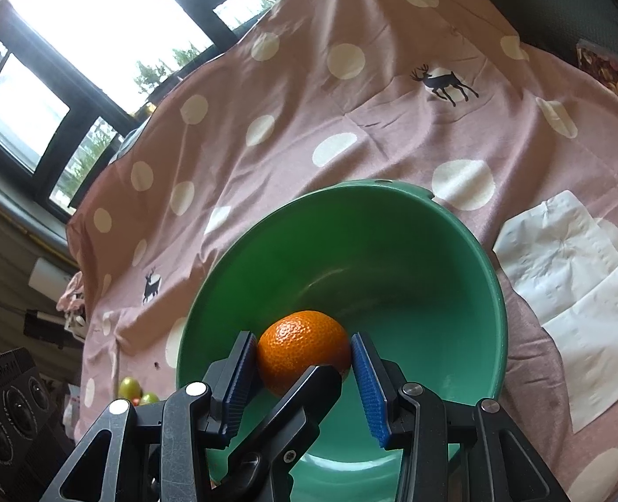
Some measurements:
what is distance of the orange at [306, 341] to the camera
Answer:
106 mm
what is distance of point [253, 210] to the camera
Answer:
367 mm
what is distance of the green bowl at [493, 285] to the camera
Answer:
95 mm
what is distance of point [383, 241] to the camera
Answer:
193 mm
